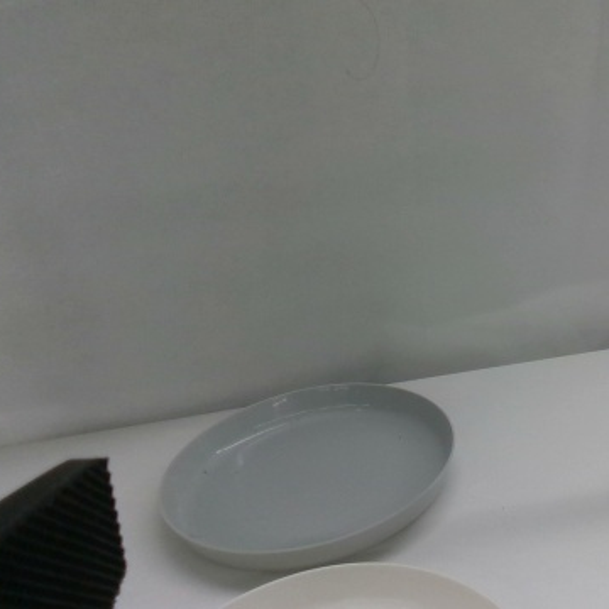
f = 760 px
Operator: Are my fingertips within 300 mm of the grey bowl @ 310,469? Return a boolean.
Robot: false
